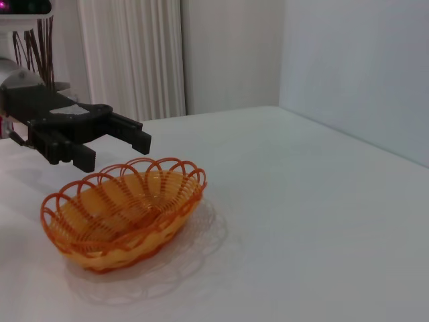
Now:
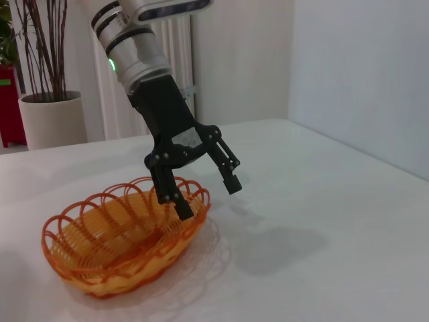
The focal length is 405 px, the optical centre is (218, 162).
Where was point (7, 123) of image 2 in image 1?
out of view
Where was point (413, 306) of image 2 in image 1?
[404, 276]
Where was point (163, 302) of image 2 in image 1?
[162, 276]
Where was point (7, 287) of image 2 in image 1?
[6, 264]
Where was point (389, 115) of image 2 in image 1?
[379, 99]
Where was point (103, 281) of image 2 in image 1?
[103, 254]
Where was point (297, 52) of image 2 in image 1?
[289, 39]
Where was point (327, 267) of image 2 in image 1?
[320, 242]
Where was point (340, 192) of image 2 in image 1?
[332, 173]
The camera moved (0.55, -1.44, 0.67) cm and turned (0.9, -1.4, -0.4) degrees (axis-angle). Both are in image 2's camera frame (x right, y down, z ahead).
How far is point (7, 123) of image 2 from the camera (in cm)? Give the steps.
Match in image 1: out of view, so can't triangulate
Depth by eye ≈ 260.3 cm
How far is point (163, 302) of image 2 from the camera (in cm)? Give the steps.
Match in image 1: (162, 276)
Lens distortion: small
Corrected for the turn = (162, 276) rotated by (-0.9, 1.4, 0.4) degrees = (171, 282)
Parallax in y = 282 − 302 = -20 px
Pixels from centre = 282 − 162 = 120 px
Depth = (focal length × move down − pixels from centre × move ahead) ÷ parallax = (405 × (-1.44) − 120 × 0.67) ÷ (-20) = (-583.2 − 80.4) ÷ (-20) = -663.6 ÷ (-20) = 33.2 cm
